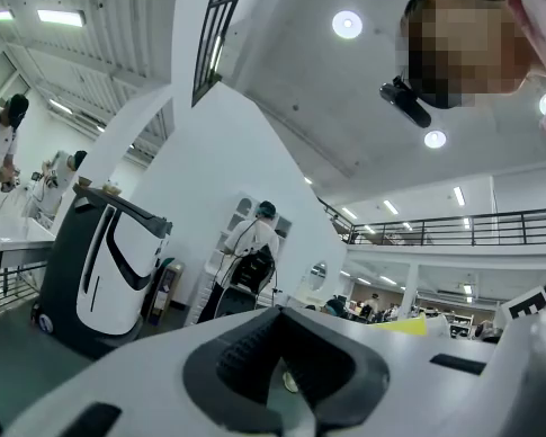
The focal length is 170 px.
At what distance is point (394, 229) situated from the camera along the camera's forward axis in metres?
4.967

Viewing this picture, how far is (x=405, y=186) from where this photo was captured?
5.088 metres

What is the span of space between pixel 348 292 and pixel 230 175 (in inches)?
283.87

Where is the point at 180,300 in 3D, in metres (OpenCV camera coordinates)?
(-1.267, 1.105, 2.022)

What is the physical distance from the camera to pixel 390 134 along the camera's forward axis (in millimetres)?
4337

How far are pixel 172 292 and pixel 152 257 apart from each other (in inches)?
34.87

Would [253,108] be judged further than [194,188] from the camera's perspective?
Yes

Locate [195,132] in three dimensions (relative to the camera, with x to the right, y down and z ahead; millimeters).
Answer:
(-1188, -1322, 2335)

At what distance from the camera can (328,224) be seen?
10.900 ft

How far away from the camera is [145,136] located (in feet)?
9.941

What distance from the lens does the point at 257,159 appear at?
2734 mm

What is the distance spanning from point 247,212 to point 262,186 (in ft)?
1.945

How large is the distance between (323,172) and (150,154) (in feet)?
21.523

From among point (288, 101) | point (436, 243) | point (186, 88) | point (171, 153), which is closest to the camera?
point (186, 88)

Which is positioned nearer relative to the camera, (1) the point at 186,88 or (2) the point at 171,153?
(1) the point at 186,88

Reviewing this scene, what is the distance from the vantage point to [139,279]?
2.925ft

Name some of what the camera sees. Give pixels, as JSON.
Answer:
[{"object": "white machine", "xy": [104, 266]}, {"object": "yellow cup", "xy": [404, 326]}]

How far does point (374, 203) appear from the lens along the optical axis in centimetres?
682.2
